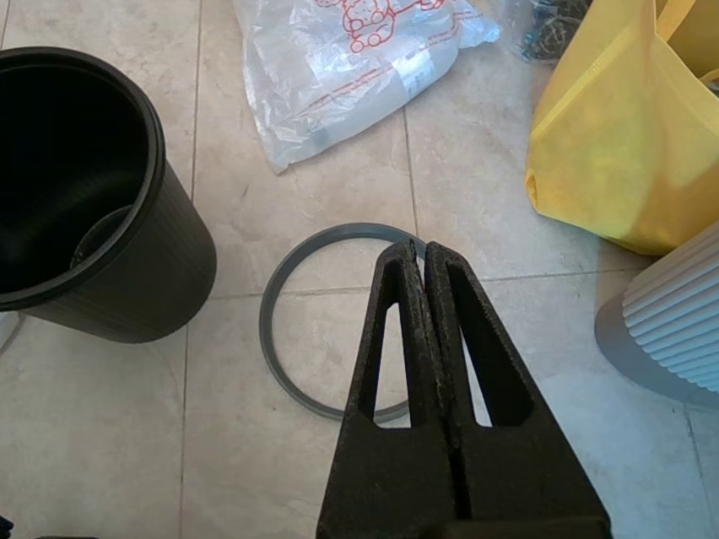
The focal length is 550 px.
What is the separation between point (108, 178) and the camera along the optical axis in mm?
689

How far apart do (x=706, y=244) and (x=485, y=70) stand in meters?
0.46

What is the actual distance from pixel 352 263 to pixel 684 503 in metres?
0.49

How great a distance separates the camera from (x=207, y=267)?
0.67 m

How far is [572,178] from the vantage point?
64.6 cm

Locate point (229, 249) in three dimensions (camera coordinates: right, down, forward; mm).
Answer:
(-173, -27, 729)

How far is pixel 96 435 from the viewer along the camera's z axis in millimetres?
662

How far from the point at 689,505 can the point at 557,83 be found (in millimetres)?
518

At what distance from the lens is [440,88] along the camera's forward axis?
78.8 centimetres

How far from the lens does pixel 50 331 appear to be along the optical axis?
2.297 feet

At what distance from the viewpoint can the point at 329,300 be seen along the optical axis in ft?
2.30

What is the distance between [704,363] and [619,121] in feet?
0.86

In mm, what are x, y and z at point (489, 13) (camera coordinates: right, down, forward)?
(196, -390, 821)

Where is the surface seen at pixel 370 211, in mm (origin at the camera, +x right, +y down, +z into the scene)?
(14, -79, 735)

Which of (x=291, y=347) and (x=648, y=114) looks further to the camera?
(x=291, y=347)

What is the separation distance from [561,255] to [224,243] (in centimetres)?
44.8

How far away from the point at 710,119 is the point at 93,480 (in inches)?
28.95

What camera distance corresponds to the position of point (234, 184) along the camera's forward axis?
75.5 centimetres

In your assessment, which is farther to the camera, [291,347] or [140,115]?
[291,347]

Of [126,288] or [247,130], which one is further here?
[247,130]

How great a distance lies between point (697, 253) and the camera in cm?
45.5
